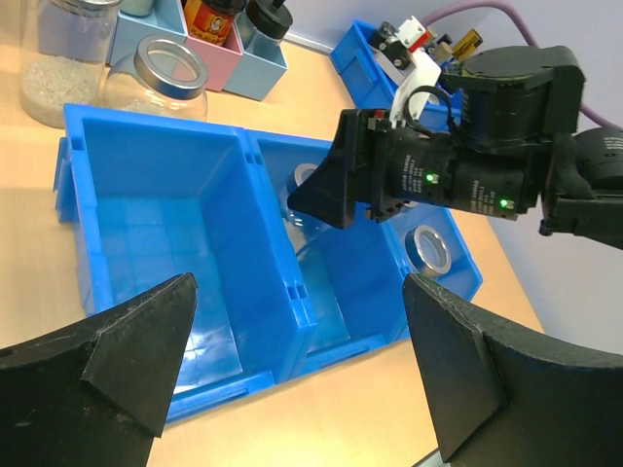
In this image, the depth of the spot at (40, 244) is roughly 32.6 cm.
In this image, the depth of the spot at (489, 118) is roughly 24.6 cm.
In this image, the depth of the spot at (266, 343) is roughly 34.2 cm.
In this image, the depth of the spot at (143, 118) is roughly 31.0 cm.
